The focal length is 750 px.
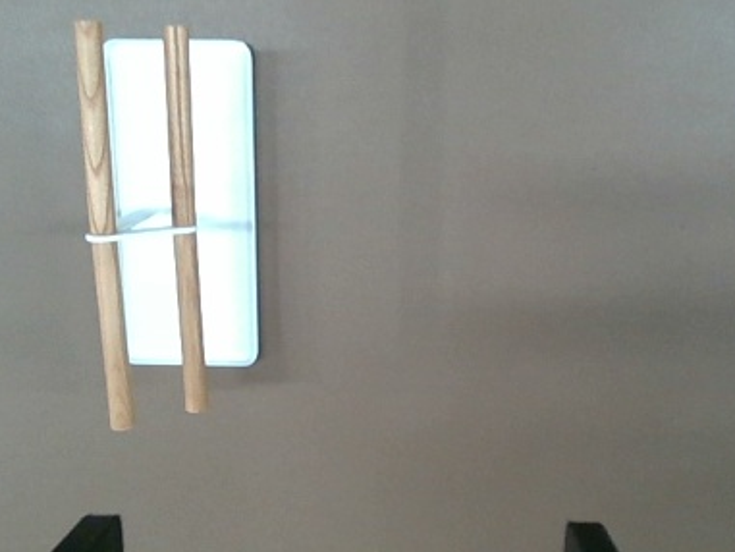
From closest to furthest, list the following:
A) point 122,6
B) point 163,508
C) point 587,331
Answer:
point 122,6 < point 587,331 < point 163,508

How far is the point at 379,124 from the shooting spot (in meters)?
0.543

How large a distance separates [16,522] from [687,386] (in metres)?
0.555

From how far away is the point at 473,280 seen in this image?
56.5 cm

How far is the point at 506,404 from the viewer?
1.920 feet

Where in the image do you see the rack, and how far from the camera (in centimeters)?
(224, 197), 55.5 centimeters

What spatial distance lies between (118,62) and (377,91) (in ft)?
0.605

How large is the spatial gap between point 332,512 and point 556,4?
426mm

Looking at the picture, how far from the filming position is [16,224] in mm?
568

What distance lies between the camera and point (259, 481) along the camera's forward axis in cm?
60.6

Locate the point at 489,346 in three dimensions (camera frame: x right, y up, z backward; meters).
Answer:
(0.094, -0.055, -0.576)

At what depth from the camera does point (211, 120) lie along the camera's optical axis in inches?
21.37

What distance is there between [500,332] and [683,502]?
0.696 feet

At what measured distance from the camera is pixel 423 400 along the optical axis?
587mm

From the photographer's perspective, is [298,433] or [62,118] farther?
[298,433]

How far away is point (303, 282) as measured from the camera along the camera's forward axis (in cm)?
57.0

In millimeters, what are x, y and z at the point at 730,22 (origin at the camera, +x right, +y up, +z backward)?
(257, 180, -519)
